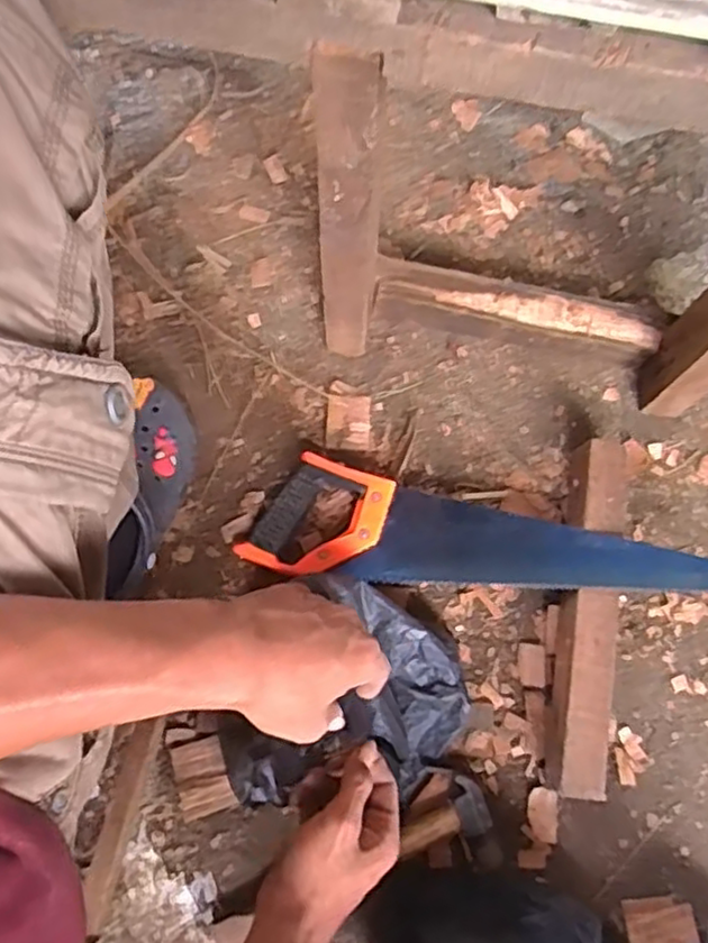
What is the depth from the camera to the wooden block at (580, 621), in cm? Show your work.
Opposite edges: (599, 439), (575, 800)
True span across the line of sight ≈ 33.2 cm
Span in pixels = sqrt((599 - 575)^2 + (800 - 439)^2) = 362 px
Focal length ≈ 750 px
Depth = focal length * true span / span in pixels = 750 * 33.2 / 362 = 68.8 cm
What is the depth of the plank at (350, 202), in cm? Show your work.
Opposite edges: (346, 51), (346, 356)
True span across the line of sight ≈ 24.2 cm
Span in pixels = 356 - 51 = 305 px
Depth = focal length * true span / span in pixels = 750 * 24.2 / 305 = 59.5 cm
